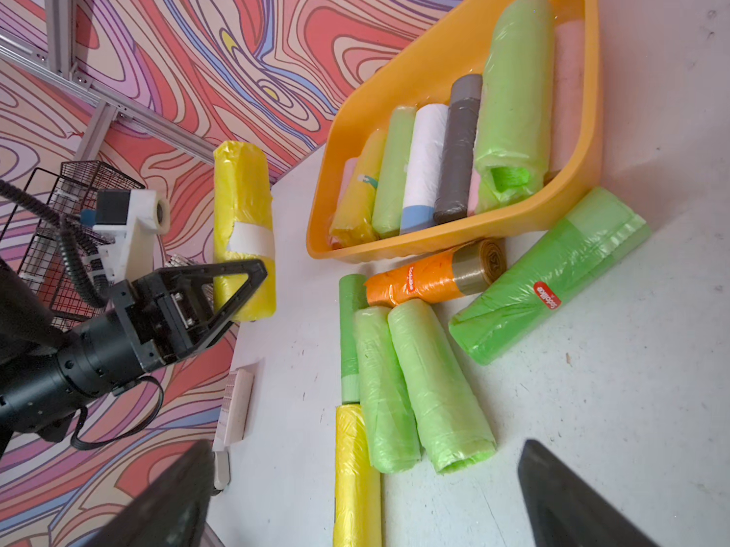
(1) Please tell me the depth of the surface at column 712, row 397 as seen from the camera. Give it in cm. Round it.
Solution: 19
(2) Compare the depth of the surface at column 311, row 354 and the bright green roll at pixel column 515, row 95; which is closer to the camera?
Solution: bright green roll at pixel column 515, row 95
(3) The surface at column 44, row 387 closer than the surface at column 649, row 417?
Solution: No.
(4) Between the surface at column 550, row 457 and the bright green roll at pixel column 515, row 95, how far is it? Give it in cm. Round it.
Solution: 24
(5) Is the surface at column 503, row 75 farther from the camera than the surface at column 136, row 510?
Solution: Yes.
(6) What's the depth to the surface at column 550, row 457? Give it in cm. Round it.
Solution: 8
